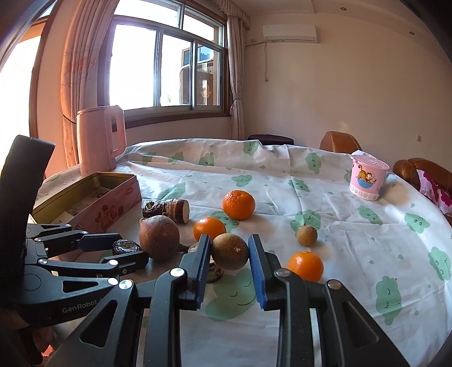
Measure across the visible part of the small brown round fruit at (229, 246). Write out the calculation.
Physical span: about 2.5 cm
Endpoints: (229, 233), (229, 270)
Span in the image = 270 - 233 = 37 px
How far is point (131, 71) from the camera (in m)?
1.027
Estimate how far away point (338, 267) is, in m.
0.153
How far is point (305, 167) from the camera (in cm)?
40.4
